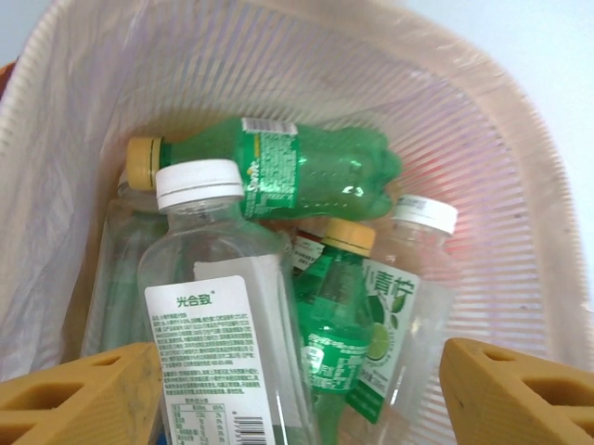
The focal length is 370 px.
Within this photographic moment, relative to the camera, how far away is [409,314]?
21.4 centimetres

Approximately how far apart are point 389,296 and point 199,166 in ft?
0.452

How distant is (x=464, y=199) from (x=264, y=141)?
5.49 inches

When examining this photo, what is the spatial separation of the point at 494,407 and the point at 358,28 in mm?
162

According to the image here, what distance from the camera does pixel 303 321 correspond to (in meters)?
0.202

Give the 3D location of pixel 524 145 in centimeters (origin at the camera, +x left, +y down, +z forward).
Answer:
(-13.2, -4.4, 20.6)

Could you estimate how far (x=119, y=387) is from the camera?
2.83 inches

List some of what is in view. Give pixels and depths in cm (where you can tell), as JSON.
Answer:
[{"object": "green bottle", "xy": [306, 171], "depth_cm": 20.7}, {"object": "white-capped clear bottle", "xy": [218, 307]}, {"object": "lime-labelled bottle", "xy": [394, 307], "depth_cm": 22.0}]

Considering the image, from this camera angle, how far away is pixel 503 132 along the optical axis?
209 millimetres

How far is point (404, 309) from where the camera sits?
0.217m

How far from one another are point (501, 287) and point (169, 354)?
192mm

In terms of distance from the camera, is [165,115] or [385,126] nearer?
[165,115]

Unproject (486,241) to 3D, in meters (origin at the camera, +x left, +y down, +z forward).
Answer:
(-0.123, 0.012, 0.230)

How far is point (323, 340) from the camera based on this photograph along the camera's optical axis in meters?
0.198

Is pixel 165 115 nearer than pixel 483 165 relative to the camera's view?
Yes

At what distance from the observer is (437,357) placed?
223 mm

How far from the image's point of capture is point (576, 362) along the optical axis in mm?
183

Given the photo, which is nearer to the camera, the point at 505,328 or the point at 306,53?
the point at 306,53
